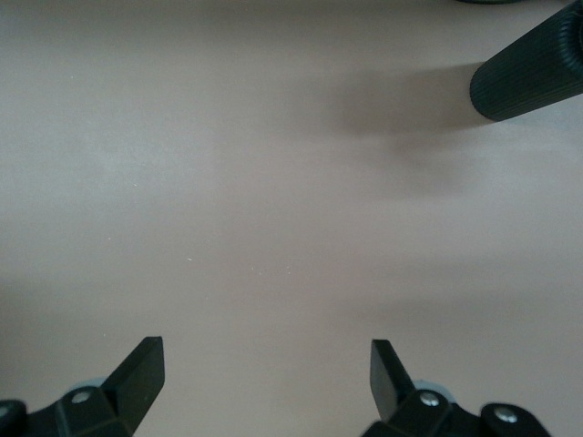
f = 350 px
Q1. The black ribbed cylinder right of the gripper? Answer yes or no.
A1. Yes.

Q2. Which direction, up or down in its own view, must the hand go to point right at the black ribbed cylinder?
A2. Up.

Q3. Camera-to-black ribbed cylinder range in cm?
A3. 40.5 cm.

